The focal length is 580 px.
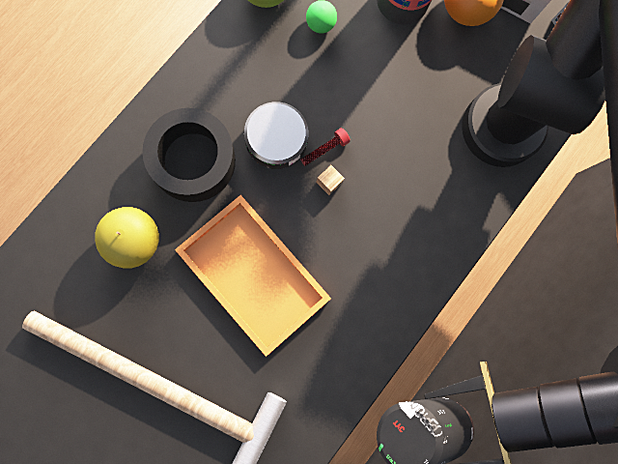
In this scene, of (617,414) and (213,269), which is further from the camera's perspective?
(213,269)

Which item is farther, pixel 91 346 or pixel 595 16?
pixel 91 346

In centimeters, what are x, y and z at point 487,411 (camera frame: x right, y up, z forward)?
(33.8, -33.9, 109.0)

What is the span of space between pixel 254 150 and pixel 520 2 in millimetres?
429

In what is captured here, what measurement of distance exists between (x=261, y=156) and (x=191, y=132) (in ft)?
0.354

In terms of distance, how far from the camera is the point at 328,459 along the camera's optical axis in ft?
2.408

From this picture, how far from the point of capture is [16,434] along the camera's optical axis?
717 millimetres

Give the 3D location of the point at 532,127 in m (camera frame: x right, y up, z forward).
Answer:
(0.272, 0.128, 0.701)

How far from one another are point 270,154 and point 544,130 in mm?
370

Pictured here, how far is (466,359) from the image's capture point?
1386 millimetres

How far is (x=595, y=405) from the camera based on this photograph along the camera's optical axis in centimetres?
53.8

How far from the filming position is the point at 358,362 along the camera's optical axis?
75.3 cm

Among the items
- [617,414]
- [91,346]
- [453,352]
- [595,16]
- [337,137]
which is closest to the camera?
[617,414]

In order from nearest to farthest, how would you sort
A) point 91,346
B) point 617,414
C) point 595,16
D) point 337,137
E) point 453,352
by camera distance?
point 617,414, point 595,16, point 91,346, point 337,137, point 453,352

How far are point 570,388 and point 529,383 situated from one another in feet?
1.609

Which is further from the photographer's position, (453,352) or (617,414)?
(453,352)

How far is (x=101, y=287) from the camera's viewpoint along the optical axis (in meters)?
0.748

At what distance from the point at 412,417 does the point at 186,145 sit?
454 mm

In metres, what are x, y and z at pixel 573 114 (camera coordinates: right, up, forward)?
(0.288, 0.128, 0.628)

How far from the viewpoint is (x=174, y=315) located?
2.456 feet

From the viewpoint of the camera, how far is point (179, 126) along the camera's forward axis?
74.5cm

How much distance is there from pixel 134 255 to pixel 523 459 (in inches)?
25.26

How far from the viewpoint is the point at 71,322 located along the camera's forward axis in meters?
0.740
